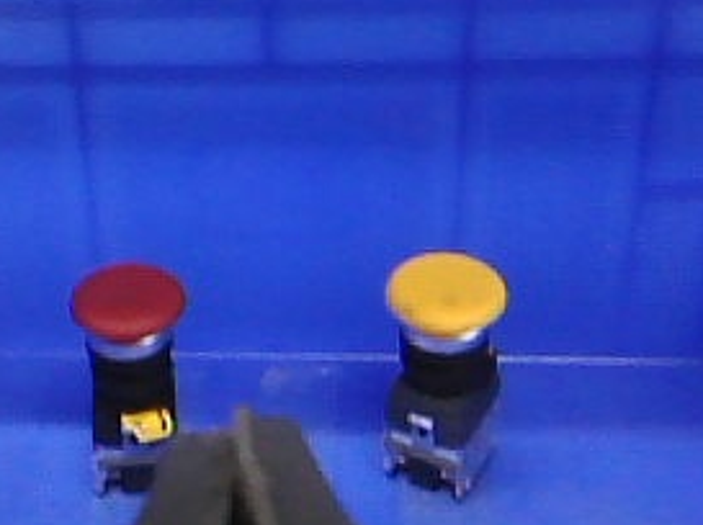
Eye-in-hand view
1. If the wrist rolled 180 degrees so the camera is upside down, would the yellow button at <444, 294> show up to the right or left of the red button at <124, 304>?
left
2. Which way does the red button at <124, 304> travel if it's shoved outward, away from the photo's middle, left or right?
left
